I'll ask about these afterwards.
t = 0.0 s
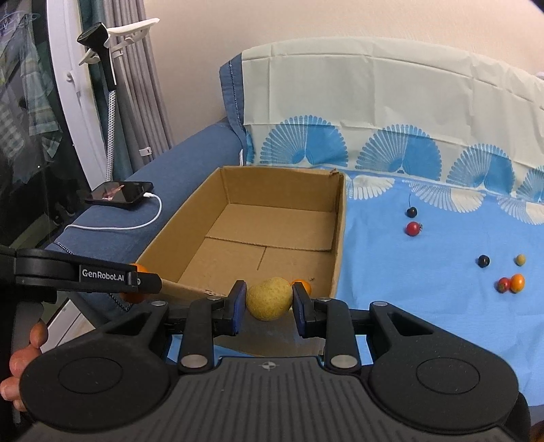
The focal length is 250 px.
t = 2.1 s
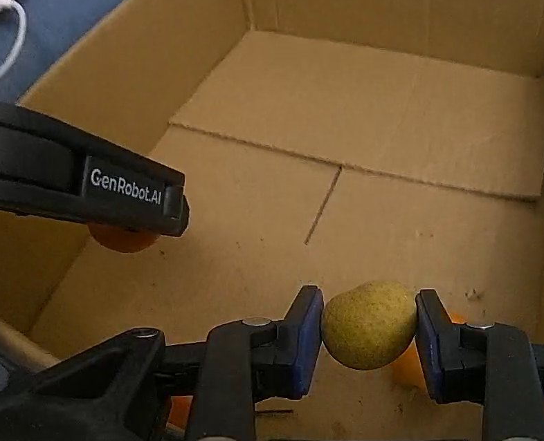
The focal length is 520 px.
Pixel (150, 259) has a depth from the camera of 304 mm.
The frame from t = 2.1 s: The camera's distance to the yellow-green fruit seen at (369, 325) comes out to 120 mm.
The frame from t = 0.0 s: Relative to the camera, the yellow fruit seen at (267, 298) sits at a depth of 121 mm.
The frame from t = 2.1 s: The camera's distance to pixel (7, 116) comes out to 98 mm.
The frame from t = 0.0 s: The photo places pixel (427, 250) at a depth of 461 mm.
